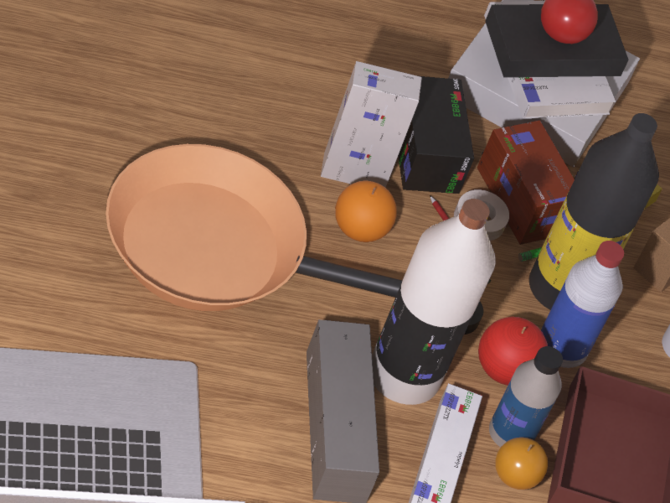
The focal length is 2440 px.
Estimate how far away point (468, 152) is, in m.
3.00
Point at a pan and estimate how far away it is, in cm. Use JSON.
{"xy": [215, 230], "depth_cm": 292.5}
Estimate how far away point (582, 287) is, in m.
2.82
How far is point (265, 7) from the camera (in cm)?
317.4
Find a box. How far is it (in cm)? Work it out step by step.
Pixel: (526, 178)
Opposite edges: (500, 128), (553, 223)
Size in pixels = √((553 − 500)² + (223 − 128)²) = 109 px
True size ≈ 13.5 cm
Distance = focal length × true size / size in pixels = 2440 × 13.5 / 109 = 302.2 cm
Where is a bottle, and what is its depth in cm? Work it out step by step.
Pixel: (528, 397)
Opposite edges: (507, 387), (550, 409)
Size in pixels = √((550 − 507)² + (409 − 387)²) = 48 px
True size ≈ 5.5 cm
Distance = focal length × true size / size in pixels = 2440 × 5.5 / 48 = 279.6 cm
